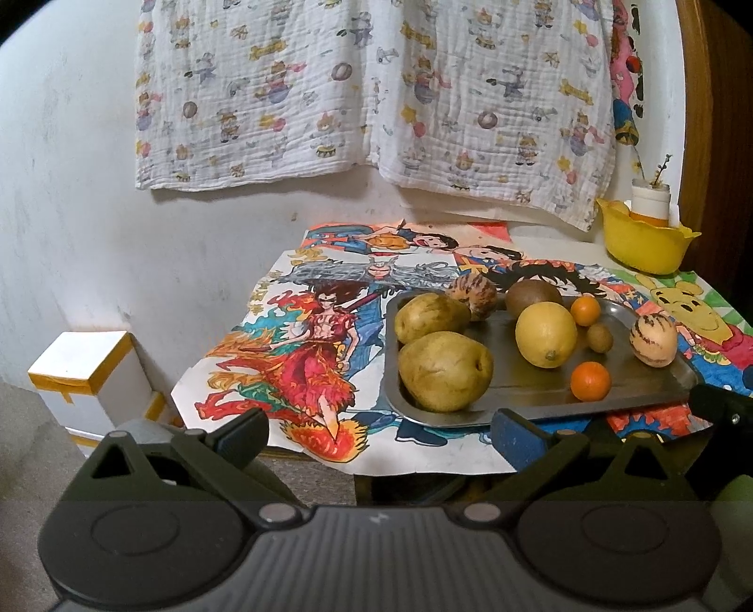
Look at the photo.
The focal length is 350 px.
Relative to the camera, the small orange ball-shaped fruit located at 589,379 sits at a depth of 0.227 meters.
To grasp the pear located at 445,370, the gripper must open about 0.059 meters.
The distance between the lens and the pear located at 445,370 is 0.214 meters.
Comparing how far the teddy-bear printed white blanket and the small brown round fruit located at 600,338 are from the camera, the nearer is the small brown round fruit.
